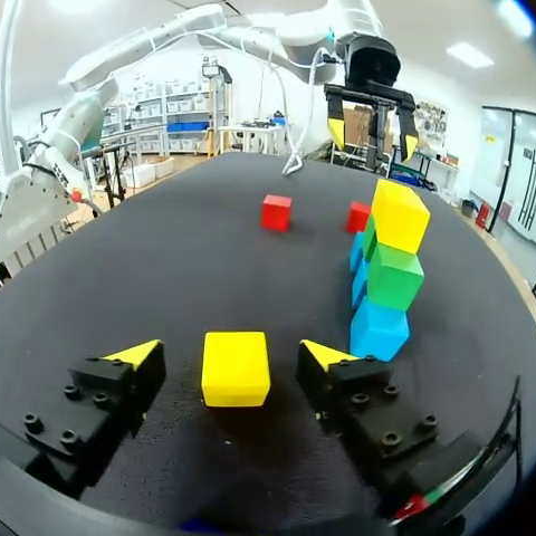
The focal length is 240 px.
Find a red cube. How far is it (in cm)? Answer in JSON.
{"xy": [275, 209], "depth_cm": 25.2}
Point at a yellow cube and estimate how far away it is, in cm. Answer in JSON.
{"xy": [236, 367], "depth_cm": 9.6}
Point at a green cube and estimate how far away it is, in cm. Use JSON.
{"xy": [394, 281], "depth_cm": 11.3}
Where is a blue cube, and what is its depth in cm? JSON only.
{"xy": [380, 328], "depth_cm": 11.4}
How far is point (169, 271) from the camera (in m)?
0.199
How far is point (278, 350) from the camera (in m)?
0.138
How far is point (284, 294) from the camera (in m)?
0.179
